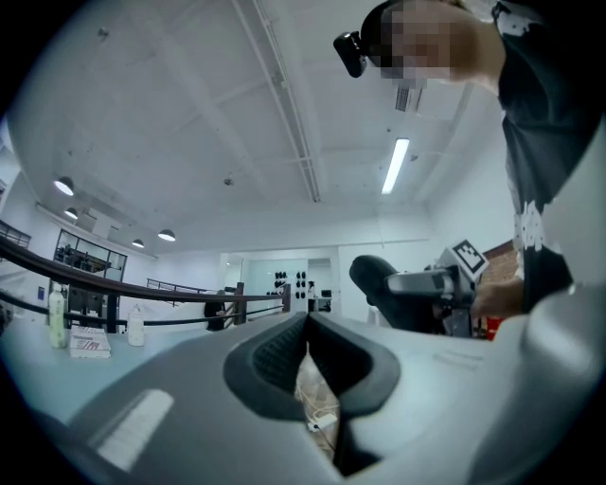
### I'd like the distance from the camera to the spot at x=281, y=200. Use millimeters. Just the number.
4088

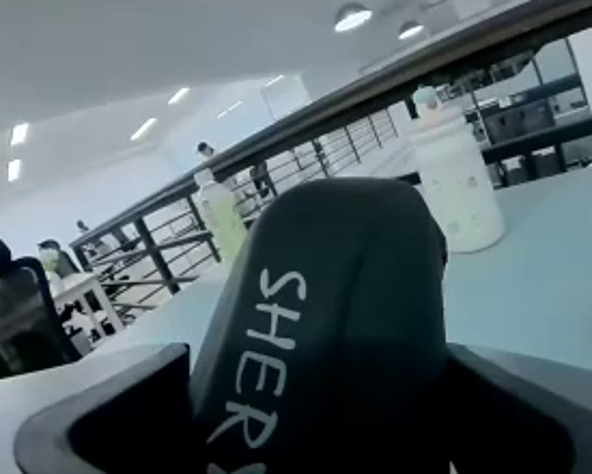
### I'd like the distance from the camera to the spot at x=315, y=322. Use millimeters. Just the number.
94

